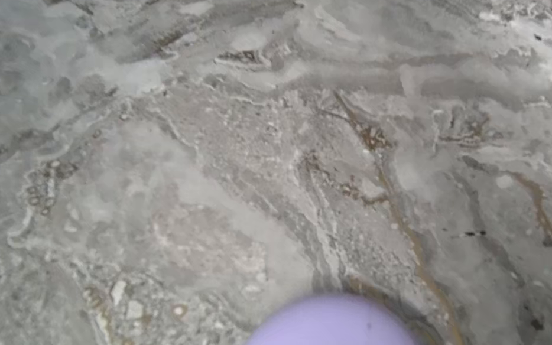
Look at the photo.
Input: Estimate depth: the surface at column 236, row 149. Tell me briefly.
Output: 13.3cm, roughly.
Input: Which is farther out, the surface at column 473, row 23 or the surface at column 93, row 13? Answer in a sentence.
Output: The surface at column 93, row 13 is deeper.
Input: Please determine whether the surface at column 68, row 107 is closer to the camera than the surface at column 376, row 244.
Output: Nope.
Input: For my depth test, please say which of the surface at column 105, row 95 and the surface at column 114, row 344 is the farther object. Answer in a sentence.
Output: The surface at column 105, row 95, it's more distant.
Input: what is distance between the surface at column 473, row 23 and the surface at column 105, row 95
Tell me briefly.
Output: Looks like 13.1cm.
